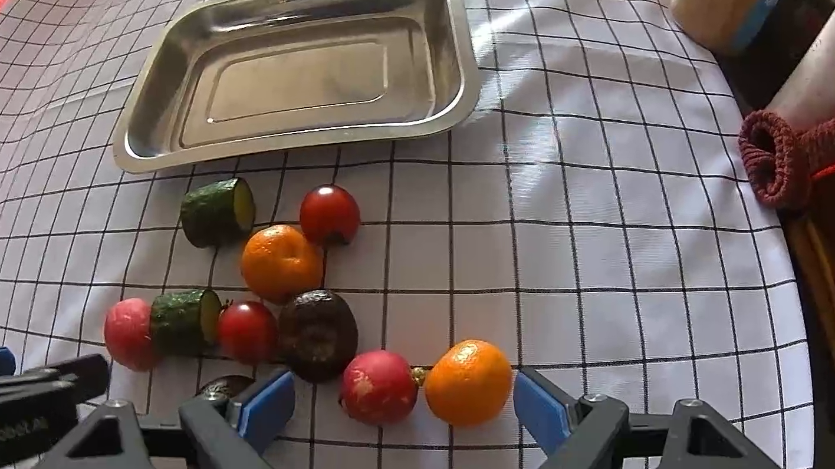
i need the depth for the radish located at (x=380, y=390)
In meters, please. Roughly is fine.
Approximately 0.19 m.
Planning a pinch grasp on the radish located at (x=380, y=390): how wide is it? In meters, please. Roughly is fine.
Approximately 0.03 m.
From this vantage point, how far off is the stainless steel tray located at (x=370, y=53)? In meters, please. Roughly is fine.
Approximately 0.31 m.
